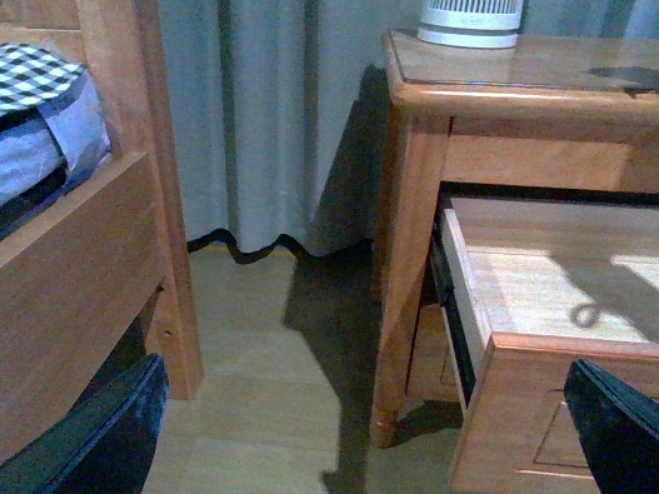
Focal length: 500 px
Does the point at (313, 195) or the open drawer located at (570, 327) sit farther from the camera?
the point at (313, 195)

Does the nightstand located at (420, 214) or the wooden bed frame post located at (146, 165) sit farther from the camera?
the wooden bed frame post

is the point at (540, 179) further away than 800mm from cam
no

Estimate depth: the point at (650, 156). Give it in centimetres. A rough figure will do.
45cm

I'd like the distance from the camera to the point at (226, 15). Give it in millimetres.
862mm

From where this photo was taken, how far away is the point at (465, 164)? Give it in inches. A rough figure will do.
18in

